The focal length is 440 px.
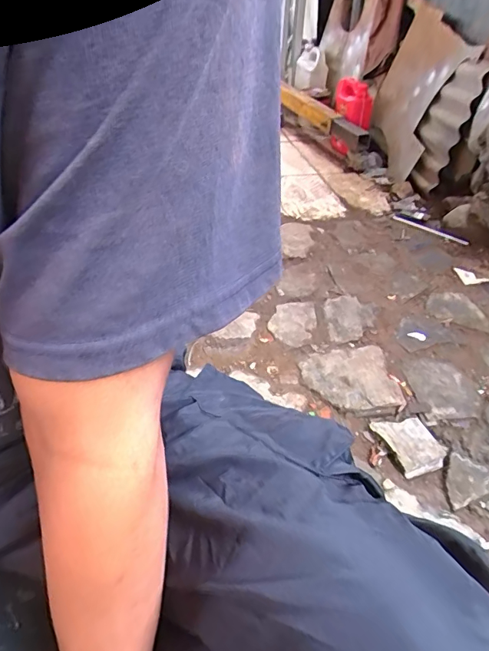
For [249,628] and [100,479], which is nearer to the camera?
[100,479]

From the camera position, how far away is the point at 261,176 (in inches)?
8.96

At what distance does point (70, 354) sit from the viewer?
0.619 feet

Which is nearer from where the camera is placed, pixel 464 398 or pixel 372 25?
pixel 464 398

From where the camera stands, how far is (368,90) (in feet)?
5.28

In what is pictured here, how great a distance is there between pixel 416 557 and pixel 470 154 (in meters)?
1.29

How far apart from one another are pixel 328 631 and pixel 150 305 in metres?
0.17

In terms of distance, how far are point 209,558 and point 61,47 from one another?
266 millimetres

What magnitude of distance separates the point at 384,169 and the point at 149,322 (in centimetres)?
151.8

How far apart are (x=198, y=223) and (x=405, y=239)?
1.20 m

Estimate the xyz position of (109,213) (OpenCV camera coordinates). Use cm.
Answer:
(-5.1, -4.2, 16.3)

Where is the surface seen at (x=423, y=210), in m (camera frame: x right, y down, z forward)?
(0.558, -0.359, 1.352)

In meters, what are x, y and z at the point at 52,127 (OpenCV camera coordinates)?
(-0.067, -0.069, 0.152)

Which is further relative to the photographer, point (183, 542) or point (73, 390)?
point (183, 542)

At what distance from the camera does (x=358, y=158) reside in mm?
1592

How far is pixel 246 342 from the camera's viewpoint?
100.9 centimetres

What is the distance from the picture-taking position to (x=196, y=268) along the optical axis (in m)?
0.20

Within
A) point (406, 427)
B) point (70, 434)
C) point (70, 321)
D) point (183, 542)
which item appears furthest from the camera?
point (406, 427)

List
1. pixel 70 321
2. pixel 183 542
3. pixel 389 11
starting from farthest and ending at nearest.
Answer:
pixel 389 11 > pixel 183 542 > pixel 70 321

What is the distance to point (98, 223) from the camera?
0.17m

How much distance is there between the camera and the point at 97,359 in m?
0.19

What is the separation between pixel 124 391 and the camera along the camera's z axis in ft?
0.68

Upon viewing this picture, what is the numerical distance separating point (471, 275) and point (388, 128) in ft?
2.28
